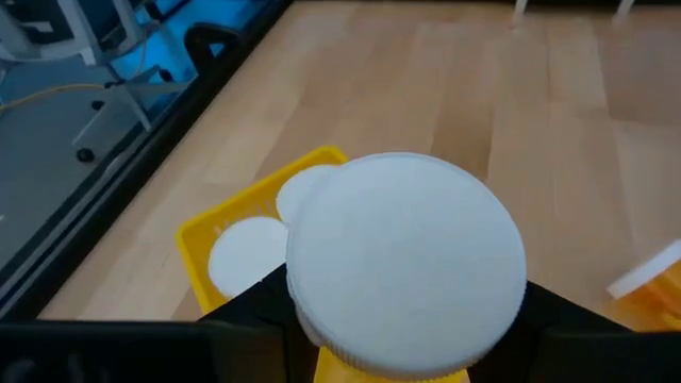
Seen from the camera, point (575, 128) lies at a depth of 0.29 m.
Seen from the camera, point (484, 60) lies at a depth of 0.36 m.
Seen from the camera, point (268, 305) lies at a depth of 0.06 m.
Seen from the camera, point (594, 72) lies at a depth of 0.33 m.
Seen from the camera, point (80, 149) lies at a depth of 1.70 m.
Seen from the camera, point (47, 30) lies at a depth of 1.20 m.
